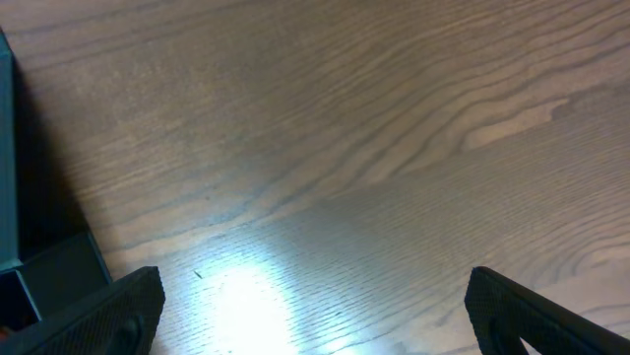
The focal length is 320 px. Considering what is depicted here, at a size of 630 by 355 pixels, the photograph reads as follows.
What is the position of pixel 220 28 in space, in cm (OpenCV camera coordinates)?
(-8.2, -13.3, 28.5)

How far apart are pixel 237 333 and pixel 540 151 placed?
1.212 feet

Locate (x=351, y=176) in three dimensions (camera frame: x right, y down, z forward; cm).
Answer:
(3.9, 0.0, 31.7)

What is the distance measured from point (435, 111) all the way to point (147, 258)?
1.043ft

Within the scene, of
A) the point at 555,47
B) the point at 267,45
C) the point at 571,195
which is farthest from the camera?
the point at 571,195

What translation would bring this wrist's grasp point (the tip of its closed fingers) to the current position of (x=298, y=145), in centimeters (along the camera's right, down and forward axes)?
(-1.3, -6.4, 21.3)

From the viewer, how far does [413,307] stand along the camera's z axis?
0.34 metres

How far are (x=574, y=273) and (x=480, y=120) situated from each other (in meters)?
0.21

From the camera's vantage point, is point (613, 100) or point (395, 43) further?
point (613, 100)

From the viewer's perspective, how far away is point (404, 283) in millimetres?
340

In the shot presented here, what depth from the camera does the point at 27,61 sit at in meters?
0.28

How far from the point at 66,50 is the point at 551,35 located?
17.90 inches

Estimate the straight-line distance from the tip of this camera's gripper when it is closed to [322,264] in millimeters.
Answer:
240

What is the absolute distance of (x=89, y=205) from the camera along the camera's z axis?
0.981ft

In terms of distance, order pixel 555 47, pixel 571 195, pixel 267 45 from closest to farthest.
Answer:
pixel 267 45 → pixel 555 47 → pixel 571 195

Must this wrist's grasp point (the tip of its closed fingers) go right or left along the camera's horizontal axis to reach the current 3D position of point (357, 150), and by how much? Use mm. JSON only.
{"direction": "right", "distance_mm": 45}

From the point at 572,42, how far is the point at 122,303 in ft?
1.38

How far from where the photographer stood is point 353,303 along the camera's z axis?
1.109ft

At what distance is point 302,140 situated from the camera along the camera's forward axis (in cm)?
30.7

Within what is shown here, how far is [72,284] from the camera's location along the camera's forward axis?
0.865 feet

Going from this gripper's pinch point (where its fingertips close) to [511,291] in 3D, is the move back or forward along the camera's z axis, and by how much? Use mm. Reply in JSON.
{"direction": "back", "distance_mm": 19}

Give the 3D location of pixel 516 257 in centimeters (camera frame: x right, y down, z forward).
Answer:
(22.4, 8.9, 34.7)

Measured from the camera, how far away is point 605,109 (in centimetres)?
33.0

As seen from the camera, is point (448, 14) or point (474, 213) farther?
point (474, 213)

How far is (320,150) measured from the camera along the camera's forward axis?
310mm

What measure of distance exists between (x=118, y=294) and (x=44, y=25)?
0.31 m

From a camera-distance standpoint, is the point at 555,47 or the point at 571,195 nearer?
the point at 555,47
